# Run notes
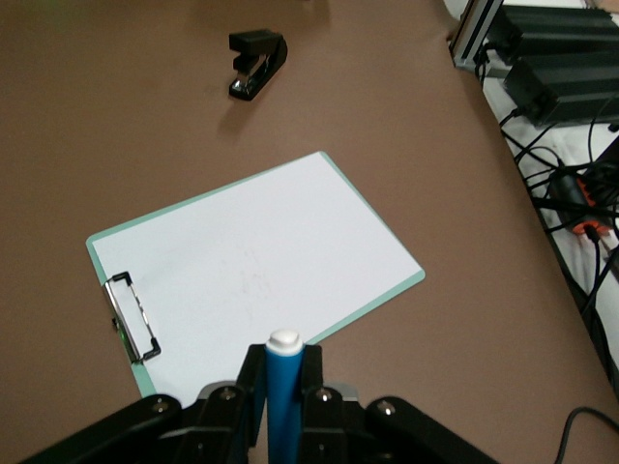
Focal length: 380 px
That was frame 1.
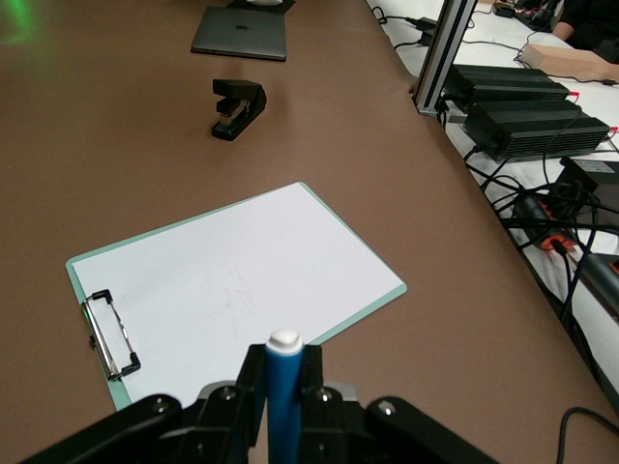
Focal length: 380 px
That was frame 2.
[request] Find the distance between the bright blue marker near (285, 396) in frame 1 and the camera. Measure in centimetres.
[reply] 14.9 centimeters, roughly.
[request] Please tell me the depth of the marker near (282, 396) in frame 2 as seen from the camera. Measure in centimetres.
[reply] 15.0 centimeters from the camera.
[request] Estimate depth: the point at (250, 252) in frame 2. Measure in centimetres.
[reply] Approximately 43.7 centimeters.
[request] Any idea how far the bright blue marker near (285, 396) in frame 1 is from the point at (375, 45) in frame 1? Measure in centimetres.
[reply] Close to 68.9 centimeters.
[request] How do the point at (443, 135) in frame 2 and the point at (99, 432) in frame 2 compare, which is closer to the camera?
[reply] The point at (99, 432) in frame 2 is the nearer one.
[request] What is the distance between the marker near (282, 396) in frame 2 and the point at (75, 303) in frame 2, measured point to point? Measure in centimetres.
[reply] roughly 30.6 centimeters
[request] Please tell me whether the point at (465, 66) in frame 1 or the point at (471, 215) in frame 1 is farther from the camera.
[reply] Farther: the point at (465, 66) in frame 1
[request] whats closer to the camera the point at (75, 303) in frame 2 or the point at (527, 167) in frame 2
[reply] Looks like the point at (75, 303) in frame 2.
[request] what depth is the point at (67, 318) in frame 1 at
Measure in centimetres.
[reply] The depth is 35.2 centimeters.
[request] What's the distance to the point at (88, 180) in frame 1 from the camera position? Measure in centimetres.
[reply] Estimated at 44.4 centimeters.
